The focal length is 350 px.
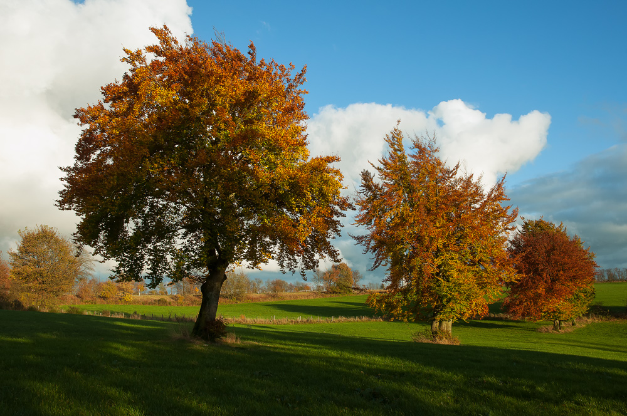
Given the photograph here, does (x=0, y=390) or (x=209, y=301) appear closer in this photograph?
(x=0, y=390)

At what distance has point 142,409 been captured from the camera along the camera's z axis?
5.63 meters

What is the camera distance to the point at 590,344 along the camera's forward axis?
1244 inches

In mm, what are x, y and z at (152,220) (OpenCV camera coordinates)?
(-7152, 569, 15320)

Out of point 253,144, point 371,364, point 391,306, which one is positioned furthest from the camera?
point 391,306

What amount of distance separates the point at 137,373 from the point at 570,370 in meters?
11.8

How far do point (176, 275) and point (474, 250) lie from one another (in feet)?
62.5

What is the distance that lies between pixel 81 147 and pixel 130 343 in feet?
32.8

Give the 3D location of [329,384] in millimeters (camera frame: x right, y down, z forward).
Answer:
(347, 3849, 7516)

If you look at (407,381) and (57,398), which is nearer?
(57,398)

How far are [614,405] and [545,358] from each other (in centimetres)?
765

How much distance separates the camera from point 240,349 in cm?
1326

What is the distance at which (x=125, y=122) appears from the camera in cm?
1412

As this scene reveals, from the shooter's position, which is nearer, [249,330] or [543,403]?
[543,403]

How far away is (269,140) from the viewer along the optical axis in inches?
595

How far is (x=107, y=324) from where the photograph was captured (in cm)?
2641

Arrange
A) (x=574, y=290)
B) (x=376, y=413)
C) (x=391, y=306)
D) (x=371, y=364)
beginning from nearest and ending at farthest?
(x=376, y=413) → (x=371, y=364) → (x=391, y=306) → (x=574, y=290)

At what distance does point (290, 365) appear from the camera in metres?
9.91

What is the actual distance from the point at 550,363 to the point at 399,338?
23247mm

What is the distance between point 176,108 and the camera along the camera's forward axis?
14.5 m

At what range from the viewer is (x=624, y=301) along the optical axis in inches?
2421

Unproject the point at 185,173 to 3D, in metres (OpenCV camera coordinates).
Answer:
(-5.23, -1.39, 14.11)

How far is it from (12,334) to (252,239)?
1128 centimetres
